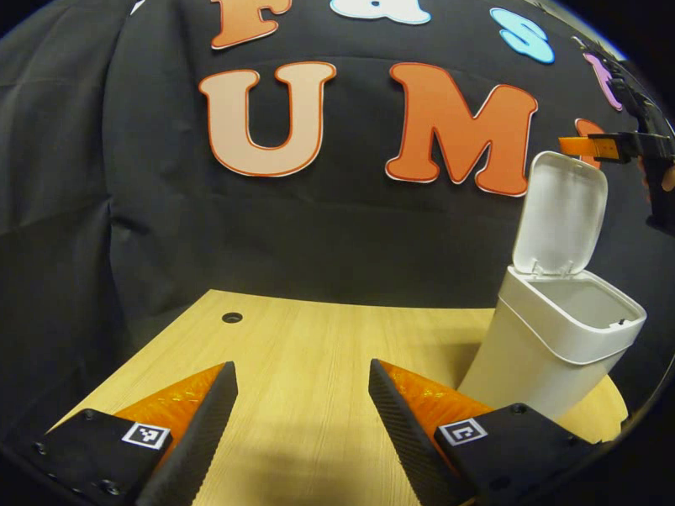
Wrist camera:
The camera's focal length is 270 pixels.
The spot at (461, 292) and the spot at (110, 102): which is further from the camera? The spot at (461, 292) sits farther back.
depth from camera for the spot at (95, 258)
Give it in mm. Close to 361 mm.
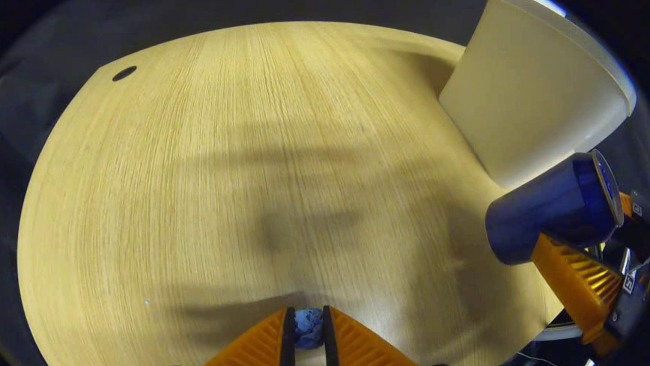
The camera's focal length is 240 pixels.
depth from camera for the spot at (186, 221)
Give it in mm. Close to 180 mm.
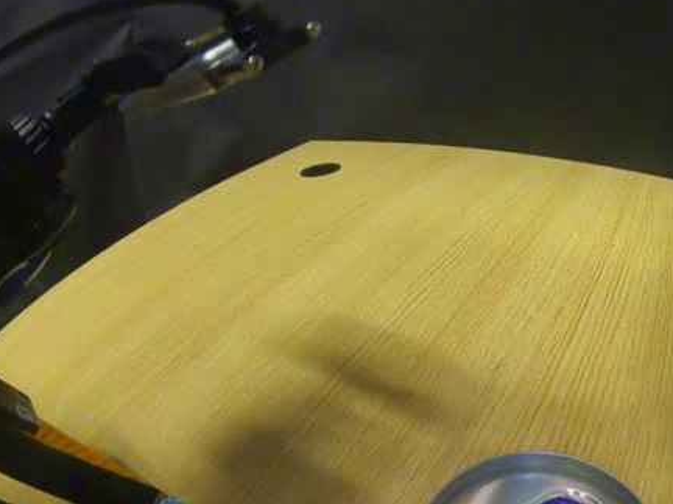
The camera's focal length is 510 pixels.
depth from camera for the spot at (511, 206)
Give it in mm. Close to 479 mm.
